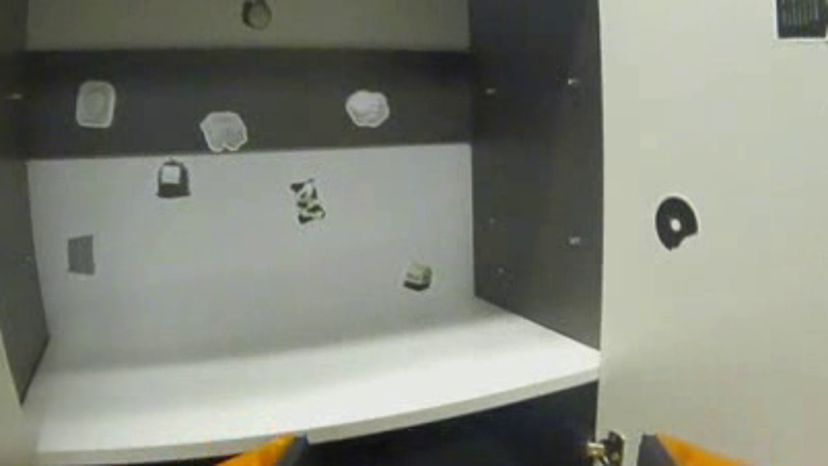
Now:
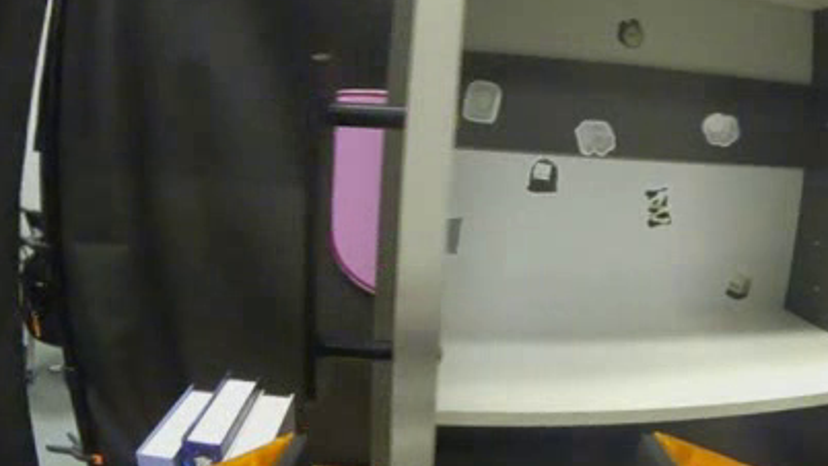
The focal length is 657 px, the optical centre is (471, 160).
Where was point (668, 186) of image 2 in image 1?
[316, 176]
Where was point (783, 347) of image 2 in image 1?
[479, 339]
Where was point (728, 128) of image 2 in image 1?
[375, 107]
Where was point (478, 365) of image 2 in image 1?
[113, 401]
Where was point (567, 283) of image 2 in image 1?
[221, 295]
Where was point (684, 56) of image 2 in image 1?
[320, 33]
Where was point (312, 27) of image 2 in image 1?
out of view
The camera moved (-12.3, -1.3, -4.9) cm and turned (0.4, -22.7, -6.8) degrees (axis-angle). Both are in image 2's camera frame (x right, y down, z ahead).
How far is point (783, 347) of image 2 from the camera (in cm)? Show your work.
Match in image 1: (479, 339)
Lens distortion: too large to triangulate
Depth ~ 62.3 cm
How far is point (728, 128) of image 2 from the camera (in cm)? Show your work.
Match in image 1: (375, 107)
Lens distortion: too large to triangulate
Depth ~ 74.3 cm
